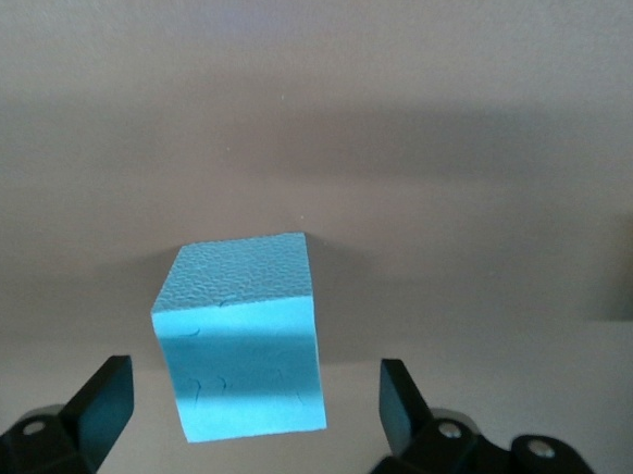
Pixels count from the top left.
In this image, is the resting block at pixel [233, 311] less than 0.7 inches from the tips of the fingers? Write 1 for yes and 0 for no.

0

